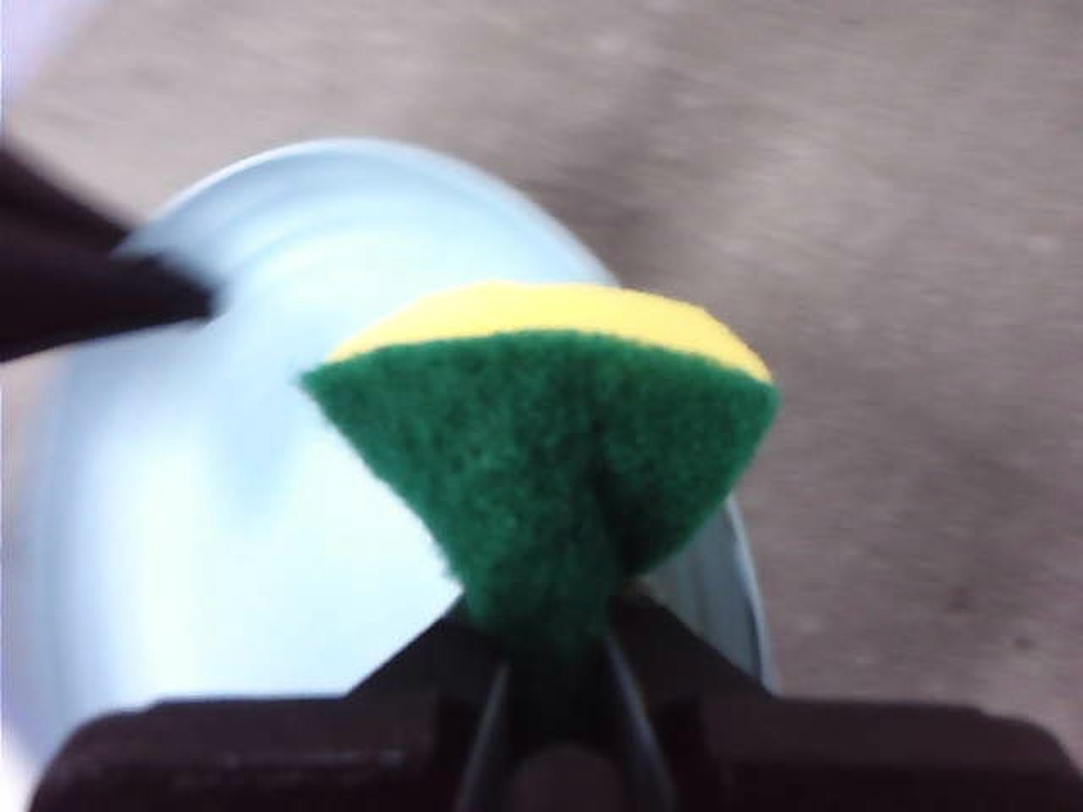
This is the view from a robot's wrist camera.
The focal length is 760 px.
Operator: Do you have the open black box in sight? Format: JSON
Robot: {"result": false}
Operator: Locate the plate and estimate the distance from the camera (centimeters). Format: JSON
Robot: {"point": [239, 510], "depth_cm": 21.9}
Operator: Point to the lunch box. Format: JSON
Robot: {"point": null}
